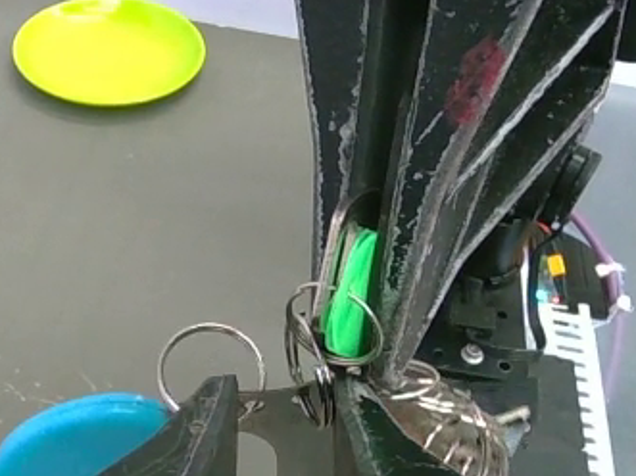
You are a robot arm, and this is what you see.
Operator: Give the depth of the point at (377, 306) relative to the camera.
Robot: Approx. 13 centimetres.
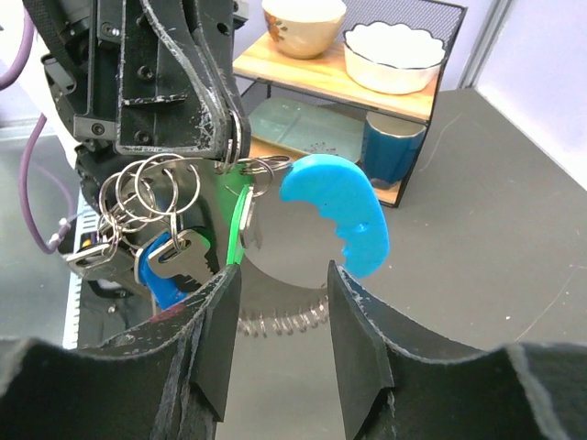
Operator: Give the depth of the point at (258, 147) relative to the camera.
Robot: Approx. 63 centimetres.
